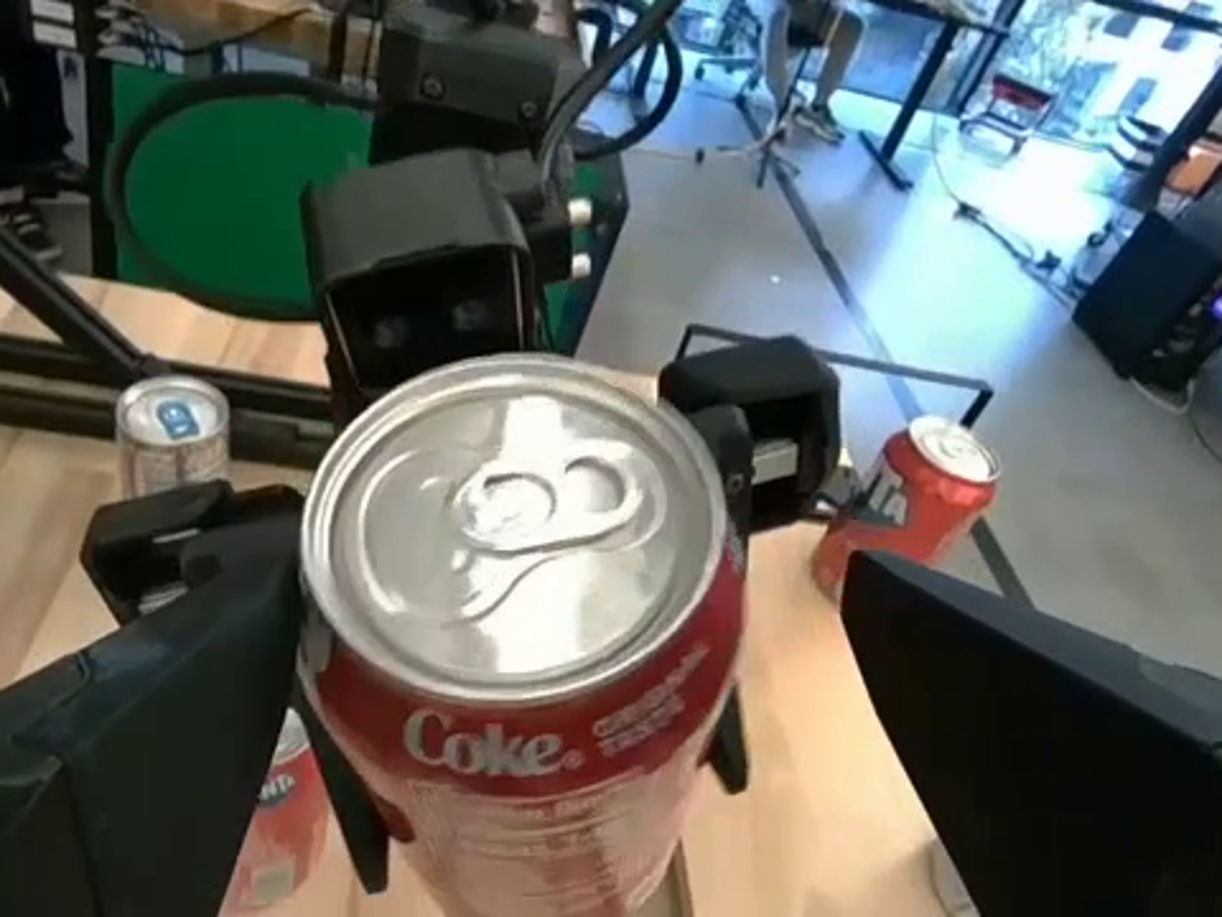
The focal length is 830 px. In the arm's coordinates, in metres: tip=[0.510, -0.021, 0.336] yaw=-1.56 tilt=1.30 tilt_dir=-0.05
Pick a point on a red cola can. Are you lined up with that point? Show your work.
Red cola can: at (525, 551)
Going straight down, the gripper lands at: (595, 590)
Gap right in the picture ≈ -0.010 m
Gap up in the picture ≈ 0.000 m
Picture right, in the arm's axes = (cos(yaw), sin(yaw)) = (cos(-1.56), sin(-1.56)) = (0.011, -1.000)
Picture up, in the arm's axes = (-sin(yaw), cos(yaw)) = (1.000, 0.011)
Move = gap right · picture right + gap up · picture up = -0.010 · (0.011, -1.000) + 0.000 · (1.000, 0.011) = (0.000, 0.010) m
New position = tip + move = (0.510, -0.021) + (0.000, 0.010) = (0.510, -0.011) m
Distance to move = √(0.000² + 0.010²) = 0.010 m
Lined up (within 0.02 m)? 0.010 < 0.02, so yes
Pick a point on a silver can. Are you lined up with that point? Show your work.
Silver can: at (169, 408)
Going straight down, the gripper lands at: (595, 590)
Gap right in the picture ≈ -0.146 m
Gap up in the picture ≈ 0.261 m
Picture right, in the arm's axes = (cos(yaw), sin(yaw)) = (cos(-1.56), sin(-1.56)) = (0.011, -1.000)
Picture up, in the arm's axes = (-sin(yaw), cos(yaw)) = (1.000, 0.011)
Move = gap right · picture right + gap up · picture up = -0.146 · (0.011, -1.000) + 0.261 · (1.000, 0.011) = (0.259, 0.149) m
New position = tip + move = (0.510, -0.021) + (0.259, 0.149) = (0.769, 0.128) m
Distance to move = √(0.259² + 0.149²) = 0.299 m
Lined up (within 0.02 m)? 0.299 ≥ 0.02, so no
